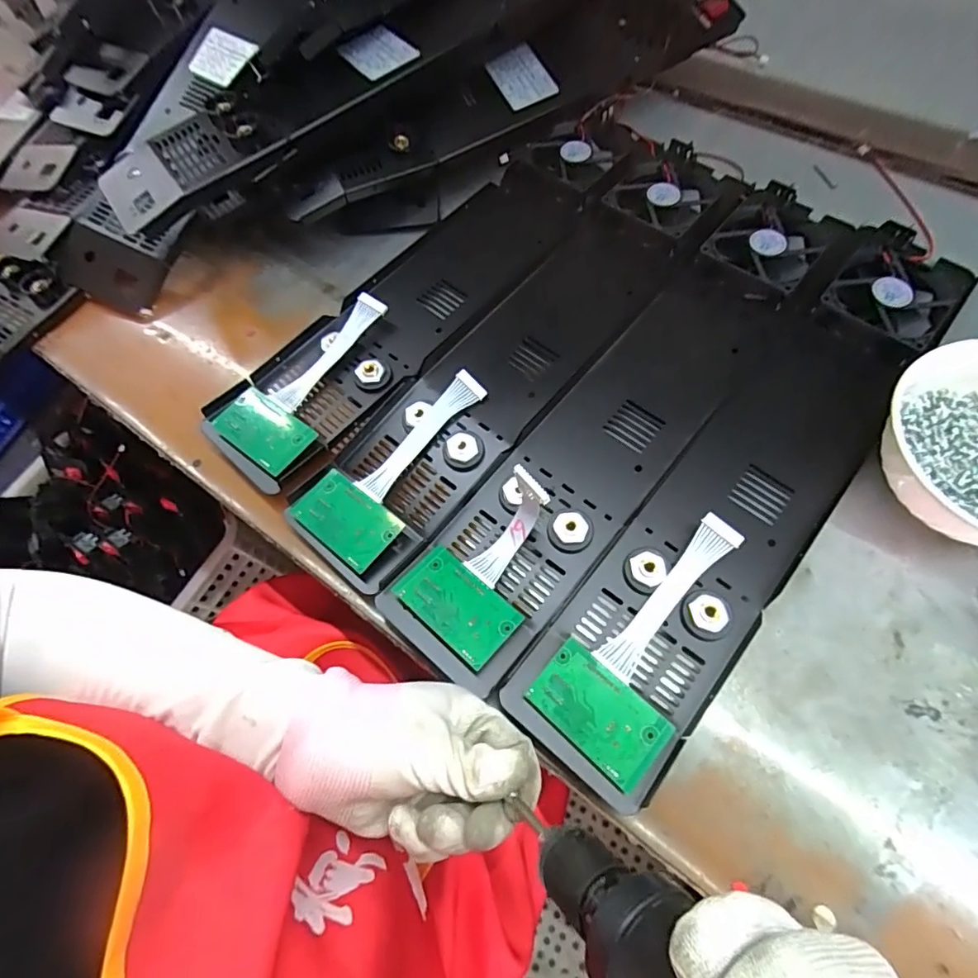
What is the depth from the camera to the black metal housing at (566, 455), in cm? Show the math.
Opposite edges: (736, 275), (423, 656)
Real size across the line of sight: about 35.8 cm
Size in pixels = sqrt((736 - 423)^2 + (656 - 275)^2) = 493 px
Focal length: about 510 px
Distance = focal length * real size / size in pixels = 510 * 35.8 / 493 = 37.0 cm
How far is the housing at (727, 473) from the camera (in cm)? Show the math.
Opposite edges: (878, 334), (559, 760)
Real size across the line of sight: about 35.2 cm
Size in pixels = sqrt((878 - 559)^2 + (760 - 334)^2) = 532 px
Distance = focal length * real size / size in pixels = 510 * 35.2 / 532 = 33.7 cm
